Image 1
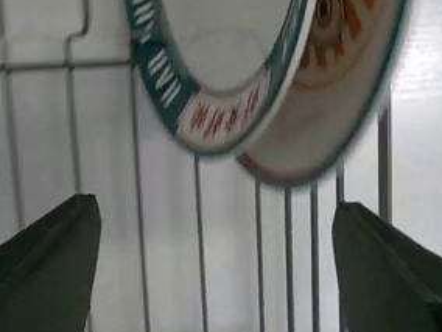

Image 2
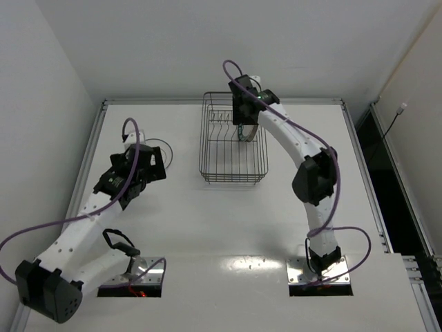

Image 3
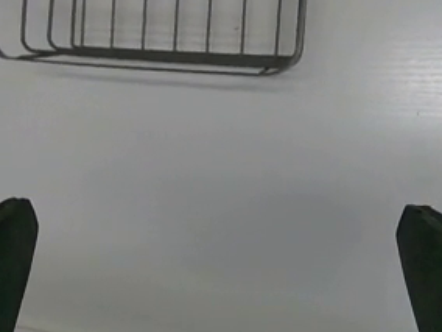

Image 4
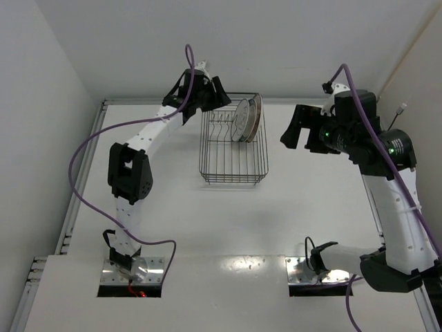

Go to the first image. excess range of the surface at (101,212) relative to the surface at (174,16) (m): 0.058
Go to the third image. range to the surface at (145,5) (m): 0.543
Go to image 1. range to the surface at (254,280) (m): 0.342
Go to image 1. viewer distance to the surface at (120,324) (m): 0.340
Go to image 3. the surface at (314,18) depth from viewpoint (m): 0.499
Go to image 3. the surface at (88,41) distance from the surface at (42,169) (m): 0.131
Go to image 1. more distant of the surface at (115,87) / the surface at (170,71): surface at (115,87)
